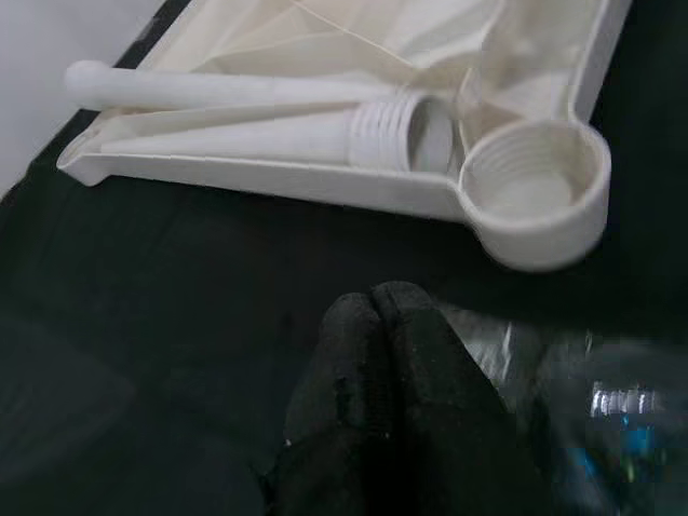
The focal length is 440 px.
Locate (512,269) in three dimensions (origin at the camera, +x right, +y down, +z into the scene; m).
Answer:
(0.070, 0.005, 0.183)

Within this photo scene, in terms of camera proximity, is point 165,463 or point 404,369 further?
point 165,463

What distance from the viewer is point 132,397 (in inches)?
10.91

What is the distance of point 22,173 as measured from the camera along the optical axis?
575 millimetres

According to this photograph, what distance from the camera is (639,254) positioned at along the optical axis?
6.38 inches

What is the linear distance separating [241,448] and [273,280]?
0.091m

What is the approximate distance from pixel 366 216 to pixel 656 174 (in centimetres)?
12.9

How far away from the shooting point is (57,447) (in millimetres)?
295

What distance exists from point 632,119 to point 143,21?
0.687 metres

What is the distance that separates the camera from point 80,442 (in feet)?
0.931

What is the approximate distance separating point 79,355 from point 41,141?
393 mm

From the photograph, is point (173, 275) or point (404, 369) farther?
point (173, 275)

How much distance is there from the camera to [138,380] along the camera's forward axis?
283mm

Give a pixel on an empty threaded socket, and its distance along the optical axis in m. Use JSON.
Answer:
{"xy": [533, 194], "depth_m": 0.185}

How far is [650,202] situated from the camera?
0.169 m

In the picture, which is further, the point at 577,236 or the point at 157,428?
the point at 157,428

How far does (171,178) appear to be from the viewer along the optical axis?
36.8cm

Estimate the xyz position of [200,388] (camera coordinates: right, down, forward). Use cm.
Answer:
(-8.0, 7.3, 24.7)
